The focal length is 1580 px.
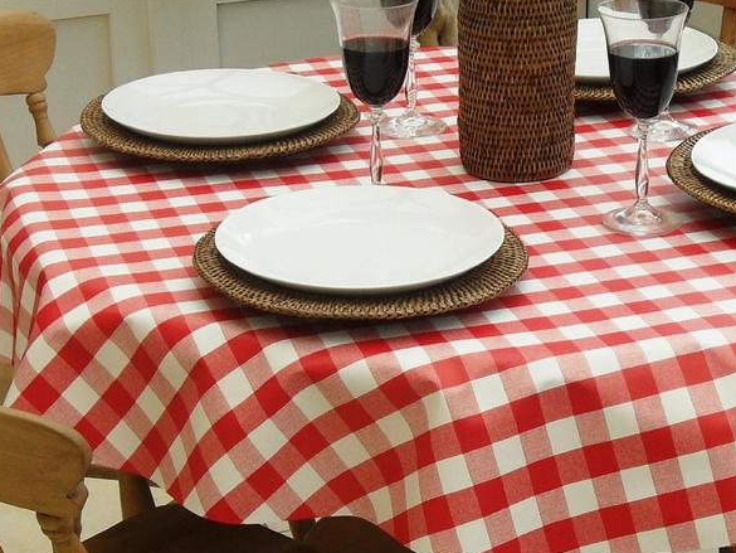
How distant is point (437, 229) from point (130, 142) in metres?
0.43

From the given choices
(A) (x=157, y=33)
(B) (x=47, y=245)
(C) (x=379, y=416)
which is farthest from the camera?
(A) (x=157, y=33)

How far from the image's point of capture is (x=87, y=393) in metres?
1.40

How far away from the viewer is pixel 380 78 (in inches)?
62.8

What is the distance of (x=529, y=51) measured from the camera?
63.1 inches

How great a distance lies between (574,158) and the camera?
1742mm

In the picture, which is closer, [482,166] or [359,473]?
[359,473]

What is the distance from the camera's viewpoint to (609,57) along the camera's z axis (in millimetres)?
1511

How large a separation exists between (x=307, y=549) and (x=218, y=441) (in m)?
0.37

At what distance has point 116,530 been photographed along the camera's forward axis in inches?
66.9

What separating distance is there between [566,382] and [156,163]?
0.67 meters

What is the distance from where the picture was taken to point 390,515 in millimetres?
1296

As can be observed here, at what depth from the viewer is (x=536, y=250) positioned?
1504 millimetres

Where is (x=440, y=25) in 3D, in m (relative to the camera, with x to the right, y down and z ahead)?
(0.14, -0.48, 3.05)

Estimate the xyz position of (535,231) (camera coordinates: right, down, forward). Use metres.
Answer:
(0.16, -0.04, 1.55)

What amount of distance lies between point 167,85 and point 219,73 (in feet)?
0.26

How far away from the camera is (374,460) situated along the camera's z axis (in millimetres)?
1292

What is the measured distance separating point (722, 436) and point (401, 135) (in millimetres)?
698

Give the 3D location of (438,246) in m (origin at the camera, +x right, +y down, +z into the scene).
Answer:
(0.06, -0.03, 1.45)

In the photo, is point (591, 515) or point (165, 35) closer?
point (591, 515)

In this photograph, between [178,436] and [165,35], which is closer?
[178,436]

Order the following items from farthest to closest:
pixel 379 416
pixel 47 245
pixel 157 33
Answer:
pixel 157 33 → pixel 47 245 → pixel 379 416

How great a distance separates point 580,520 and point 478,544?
9 centimetres
